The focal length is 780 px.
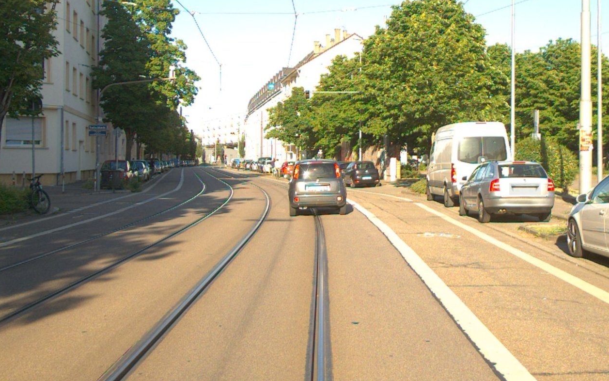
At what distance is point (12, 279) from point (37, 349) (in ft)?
14.4

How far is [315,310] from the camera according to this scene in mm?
8187

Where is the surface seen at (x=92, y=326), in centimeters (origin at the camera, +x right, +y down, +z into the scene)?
(-199, 122, 749)

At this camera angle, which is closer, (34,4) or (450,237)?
(450,237)

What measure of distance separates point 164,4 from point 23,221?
35619 mm

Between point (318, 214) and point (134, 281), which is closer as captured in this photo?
point (134, 281)

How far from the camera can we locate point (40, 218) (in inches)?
880

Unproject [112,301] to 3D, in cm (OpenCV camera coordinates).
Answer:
(-211, 116, 878)

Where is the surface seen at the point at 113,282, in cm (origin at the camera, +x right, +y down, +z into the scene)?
(-244, 111, 1014)

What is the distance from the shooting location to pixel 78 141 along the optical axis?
160 feet

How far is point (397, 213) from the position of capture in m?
21.6

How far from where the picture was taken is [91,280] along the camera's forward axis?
10.3 meters

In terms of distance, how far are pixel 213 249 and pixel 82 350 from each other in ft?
23.9

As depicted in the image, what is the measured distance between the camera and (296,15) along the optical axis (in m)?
22.5

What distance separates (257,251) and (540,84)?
59.8 m

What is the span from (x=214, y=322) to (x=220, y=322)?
0.19 ft

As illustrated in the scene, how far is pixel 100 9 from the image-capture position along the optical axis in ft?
204

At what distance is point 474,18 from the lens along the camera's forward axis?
1902 inches

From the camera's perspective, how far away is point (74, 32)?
47.7 metres

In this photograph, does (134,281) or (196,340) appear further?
(134,281)

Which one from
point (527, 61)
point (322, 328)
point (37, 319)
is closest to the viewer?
point (322, 328)

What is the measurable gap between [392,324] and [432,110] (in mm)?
25177

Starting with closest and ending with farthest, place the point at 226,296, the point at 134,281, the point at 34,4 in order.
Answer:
the point at 226,296
the point at 134,281
the point at 34,4
